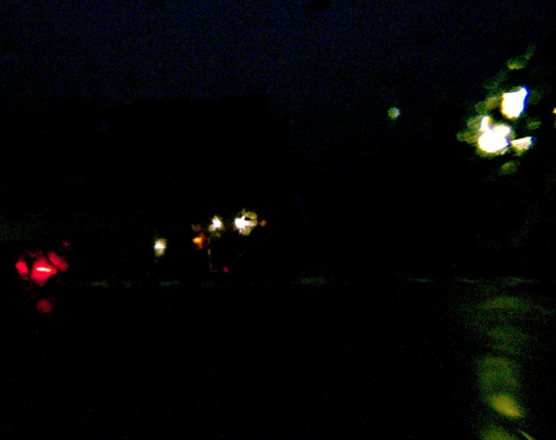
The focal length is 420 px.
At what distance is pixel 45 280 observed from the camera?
1167cm

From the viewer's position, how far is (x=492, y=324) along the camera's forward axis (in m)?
9.68

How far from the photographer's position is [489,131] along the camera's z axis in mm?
31098

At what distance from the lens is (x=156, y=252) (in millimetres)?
18952

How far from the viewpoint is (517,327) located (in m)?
9.36
